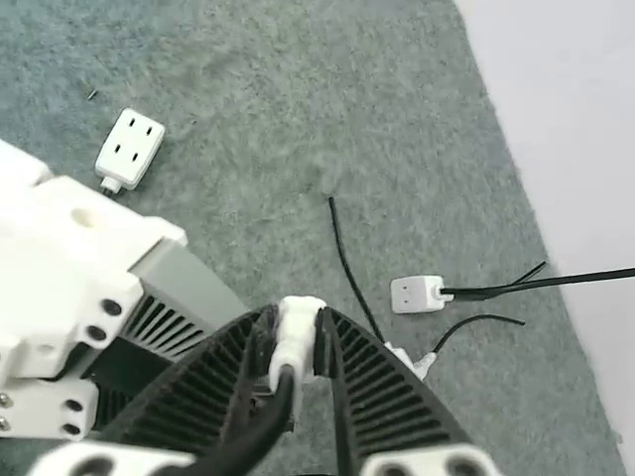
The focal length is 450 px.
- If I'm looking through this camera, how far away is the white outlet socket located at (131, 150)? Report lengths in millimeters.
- Approximately 305 millimeters.
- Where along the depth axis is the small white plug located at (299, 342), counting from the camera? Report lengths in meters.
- Roughly 0.119 meters.
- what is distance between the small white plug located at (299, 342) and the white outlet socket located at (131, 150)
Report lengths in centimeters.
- Close to 24.1 centimeters.
